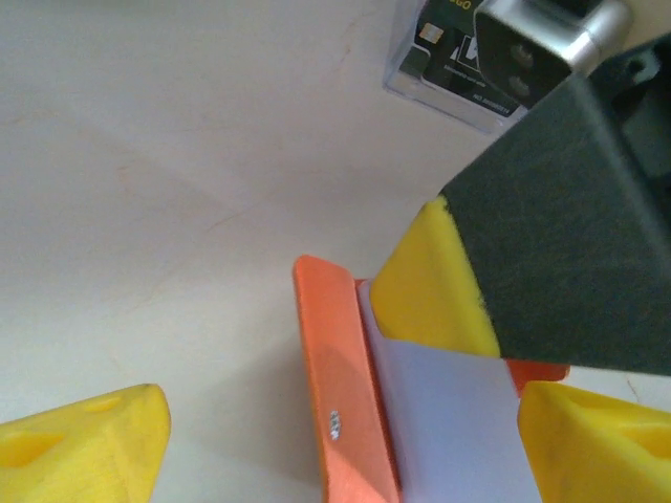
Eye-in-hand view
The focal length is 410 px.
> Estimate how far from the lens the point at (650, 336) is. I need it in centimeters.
6.5cm
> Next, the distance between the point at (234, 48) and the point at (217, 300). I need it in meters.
0.132m
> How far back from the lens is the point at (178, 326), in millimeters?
163mm
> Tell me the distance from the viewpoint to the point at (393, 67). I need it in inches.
9.6in
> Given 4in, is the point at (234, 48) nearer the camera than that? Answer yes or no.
no
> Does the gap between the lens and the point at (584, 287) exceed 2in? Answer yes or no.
yes
